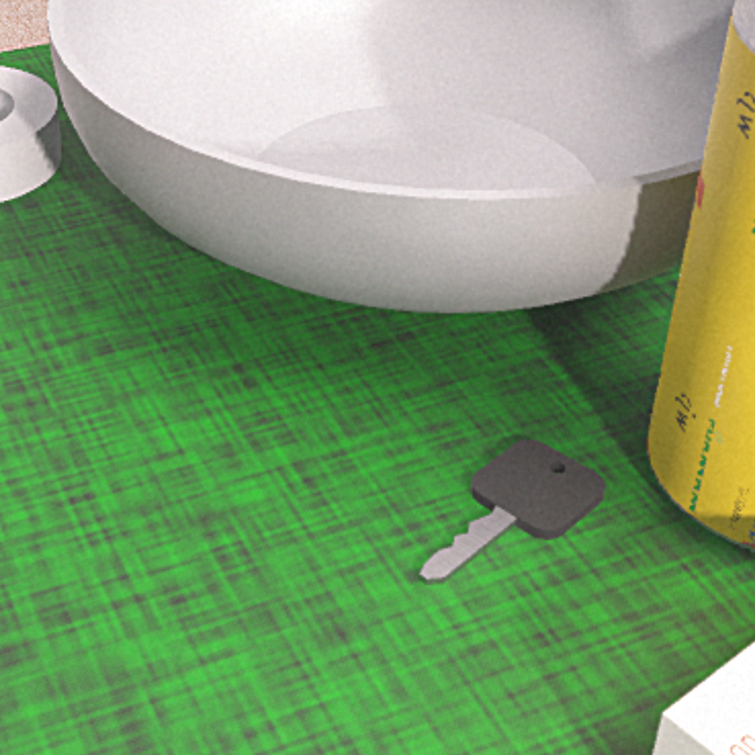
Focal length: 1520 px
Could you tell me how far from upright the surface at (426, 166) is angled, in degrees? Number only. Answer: 90
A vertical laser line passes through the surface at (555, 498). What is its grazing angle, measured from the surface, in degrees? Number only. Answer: 90
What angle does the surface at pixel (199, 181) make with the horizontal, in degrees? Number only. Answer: 87
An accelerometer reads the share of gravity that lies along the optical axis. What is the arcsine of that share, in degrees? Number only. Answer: 38
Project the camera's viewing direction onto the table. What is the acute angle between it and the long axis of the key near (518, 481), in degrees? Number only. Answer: 39
